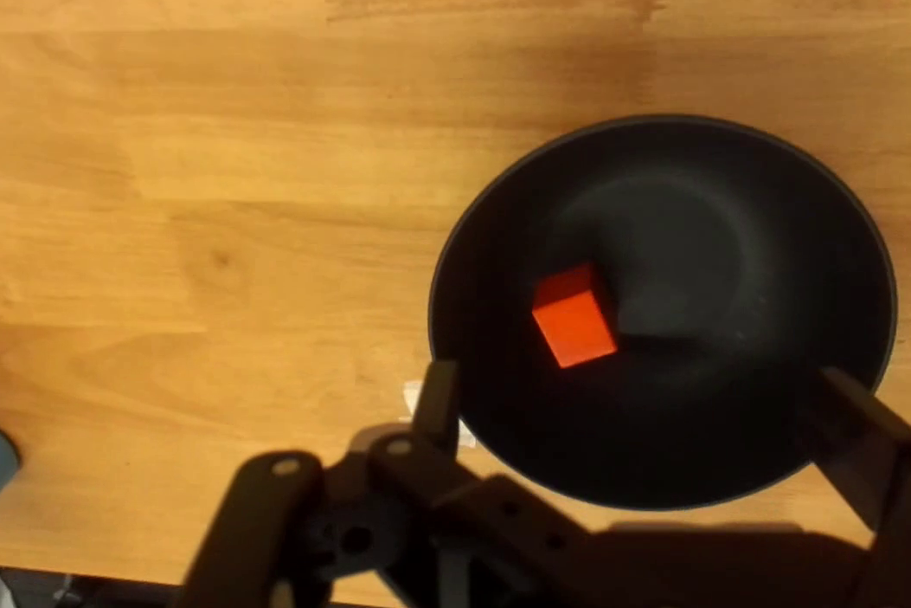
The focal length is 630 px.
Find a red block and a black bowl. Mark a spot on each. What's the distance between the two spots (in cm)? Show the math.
Red block: pixel (567, 312), depth ≈ 27.0 cm
Black bowl: pixel (725, 234), depth ≈ 27.8 cm
Difference in the image plane ≈ 7.8 cm
Depth difference = 27.8 - 27.0 = 0.8 cm
Distance = √(difference in the image plane² + depth difference²) = √(7.8² + 0.8²) = 7.8 cm
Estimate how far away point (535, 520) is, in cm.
8.9
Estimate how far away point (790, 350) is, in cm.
27.9
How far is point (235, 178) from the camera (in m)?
0.30
